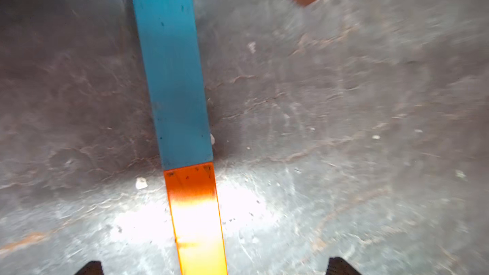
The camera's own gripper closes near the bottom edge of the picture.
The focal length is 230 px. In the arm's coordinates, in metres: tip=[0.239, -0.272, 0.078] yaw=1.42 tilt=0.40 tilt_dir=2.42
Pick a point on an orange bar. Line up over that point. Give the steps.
Orange bar: at (199, 239)
Going straight down, the gripper lands at: (199, 218)
Offset right in the image ≈ 0.000 m
Offset up in the image ≈ -0.012 m
Image right, in the arm's axes = (cos(yaw), sin(yaw)) = (cos(1.42), sin(1.42)) = (0.150, 0.989)
Image up, in the arm's axes = (-sin(yaw), cos(yaw)) = (-0.989, 0.150)
Move = offset right · image right + offset up · image up = 0.000 · (0.150, 0.989) + (-0.012) · (-0.989, 0.150) = (0.012, -0.002) m
New position = tip + move = (0.239, -0.272) + (0.012, -0.002) = (0.251, -0.274) m
Distance to move = √(0.012² + (-0.002)²) = 0.012 m
Lined up already (within 0.02 m)? 0.012 < 0.02, so yes
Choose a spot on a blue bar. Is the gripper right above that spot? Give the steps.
Blue bar: at (174, 80)
Going straight down, the gripper lands at: (199, 218)
Offset right in the image ≈ -0.013 m
Offset up in the image ≈ 0.077 m
Image right, in the arm's axes = (cos(yaw), sin(yaw)) = (cos(1.42), sin(1.42)) = (0.150, 0.989)
Image up, in the arm's axes = (-sin(yaw), cos(yaw)) = (-0.989, 0.150)
Move = offset right · image right + offset up · image up = -0.013 · (0.150, 0.989) + 0.077 · (-0.989, 0.150) = (-0.078, -0.001) m
New position = tip + move = (0.239, -0.272) + (-0.078, -0.001) = (0.161, -0.273) m
Distance to move = √((-0.078)² + (-0.001)²) = 0.078 m
Lined up (within 0.02 m)? 0.078 ≥ 0.02, so no
